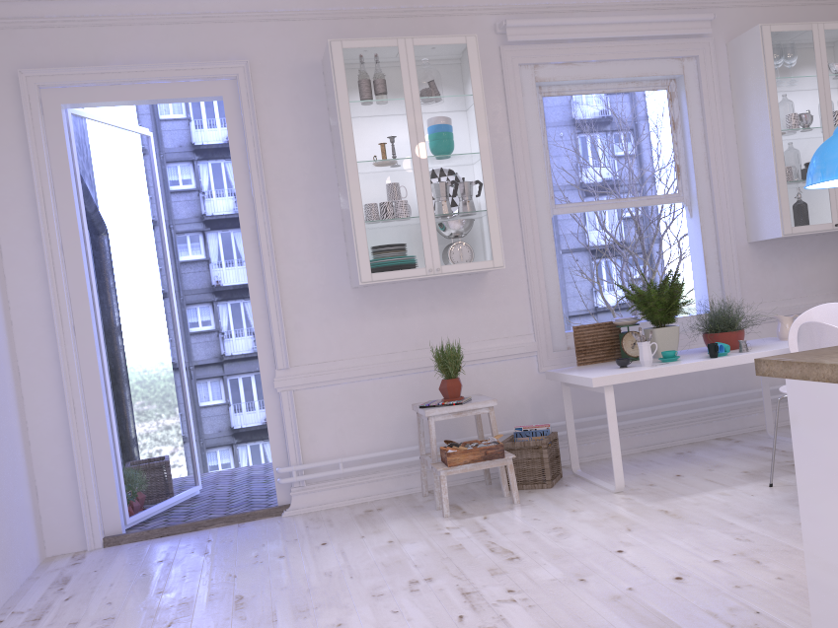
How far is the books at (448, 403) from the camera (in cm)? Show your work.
Opposite edges: (419, 405), (471, 399)
True size ~ 28.7 cm
Apparent size = sqrt((471 - 419)**2 + (405 - 399)**2) = 52 px
Focal length ~ 880 px
Depth = focal length * true size / apparent size = 880 * 28.7 / 52 = 485.7 cm
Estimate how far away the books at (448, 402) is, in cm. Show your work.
Opposite edges: (419, 406), (471, 399)
True size ~ 28.8 cm
Apparent size = sqrt((471 - 419)**2 + (406 - 399)**2) = 52 px
Depth = focal length * true size / apparent size = 880 * 28.8 / 52 = 487.4 cm
